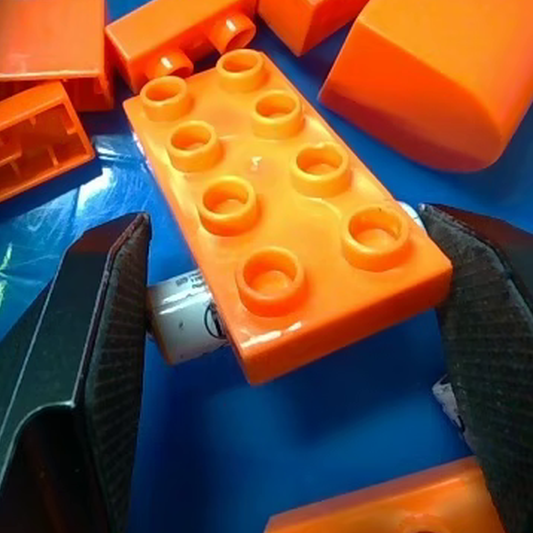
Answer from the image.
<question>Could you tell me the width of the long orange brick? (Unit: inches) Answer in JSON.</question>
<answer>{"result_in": 1.2}</answer>
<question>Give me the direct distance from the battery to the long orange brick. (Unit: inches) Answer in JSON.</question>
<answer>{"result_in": 0.8}</answer>
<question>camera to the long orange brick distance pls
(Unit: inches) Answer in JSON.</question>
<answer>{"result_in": 3.5}</answer>
